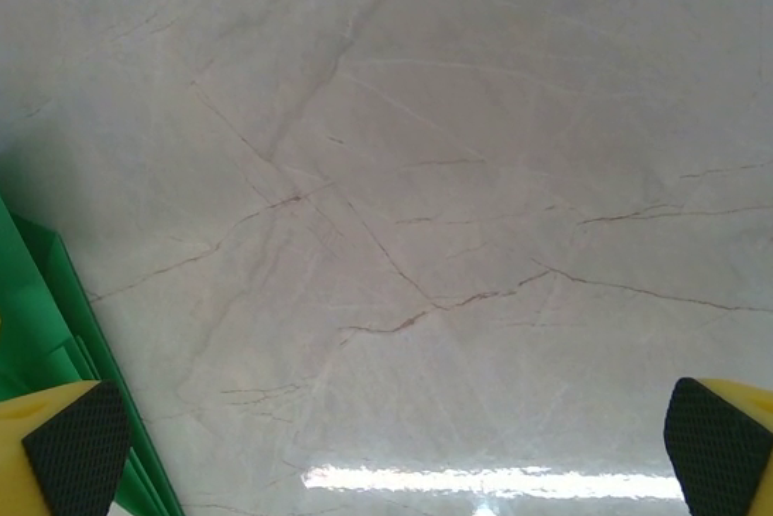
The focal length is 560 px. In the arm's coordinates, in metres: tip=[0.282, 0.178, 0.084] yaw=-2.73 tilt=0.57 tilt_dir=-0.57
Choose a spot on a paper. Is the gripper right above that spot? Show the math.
Paper: pixel (27, 284)
Spot straight below the gripper: (481, 319)
Error right in the picture ~ -0.176 m
Error up in the picture ~ 0.005 m
Picture right, in the arm's axes = (cos(yaw), sin(yaw)) = (cos(-2.73), sin(-2.73)) = (-0.916, -0.400)
Picture up, in the arm's axes = (-sin(yaw), cos(yaw)) = (0.400, -0.916)
Move = error right * picture right + error up * picture up = -0.176 * (-0.916, -0.400) + 0.005 * (0.400, -0.916) = (0.163, 0.066) m
New position = tip + move = (0.282, 0.178) + (0.163, 0.066) = (0.445, 0.244) m
Length of the move = sqrt(0.163**2 + 0.066**2) = 0.176 m
Lined up (within 0.02 m)? 0.176 >= 0.02, so no
